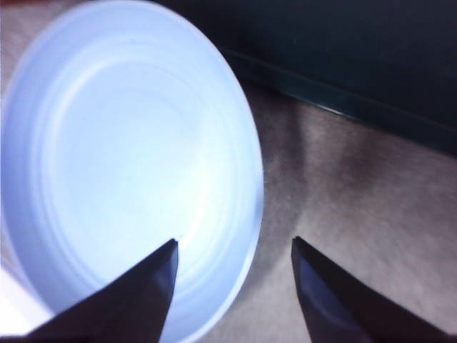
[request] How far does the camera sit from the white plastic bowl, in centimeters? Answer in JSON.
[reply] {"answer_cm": 20.4}
